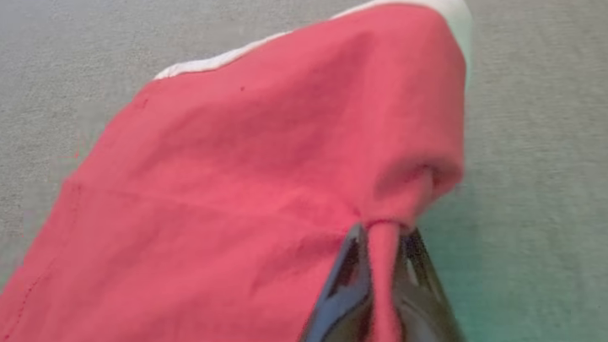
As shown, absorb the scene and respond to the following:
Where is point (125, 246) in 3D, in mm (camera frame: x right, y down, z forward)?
(-57, 24, 147)

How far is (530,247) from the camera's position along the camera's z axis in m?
0.161

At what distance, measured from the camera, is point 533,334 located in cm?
14.5

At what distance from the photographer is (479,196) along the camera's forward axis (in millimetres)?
178

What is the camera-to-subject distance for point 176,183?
14.9 cm

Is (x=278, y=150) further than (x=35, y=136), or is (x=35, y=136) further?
(x=35, y=136)

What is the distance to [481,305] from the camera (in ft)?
0.508

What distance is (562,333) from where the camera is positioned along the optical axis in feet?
0.468

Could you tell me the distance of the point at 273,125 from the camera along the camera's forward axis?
0.139m

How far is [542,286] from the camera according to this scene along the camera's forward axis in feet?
0.500

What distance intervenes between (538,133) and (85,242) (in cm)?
19.4

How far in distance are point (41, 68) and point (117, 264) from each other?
0.217 m

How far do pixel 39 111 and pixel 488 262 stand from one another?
266 mm

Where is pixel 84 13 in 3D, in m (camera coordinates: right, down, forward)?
(-0.163, -0.118, 0.340)

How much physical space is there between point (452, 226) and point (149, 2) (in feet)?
0.911

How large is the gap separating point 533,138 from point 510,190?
32 millimetres

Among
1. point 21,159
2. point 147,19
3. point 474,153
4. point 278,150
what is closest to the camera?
point 278,150

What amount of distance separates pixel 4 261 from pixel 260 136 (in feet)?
0.512

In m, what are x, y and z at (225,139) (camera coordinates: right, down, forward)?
(-0.025, -0.010, 0.146)

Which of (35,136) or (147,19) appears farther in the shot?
(147,19)

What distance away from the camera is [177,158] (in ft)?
0.501

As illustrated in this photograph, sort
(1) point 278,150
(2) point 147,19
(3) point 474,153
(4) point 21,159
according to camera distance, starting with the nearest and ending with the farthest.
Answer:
(1) point 278,150
(3) point 474,153
(4) point 21,159
(2) point 147,19
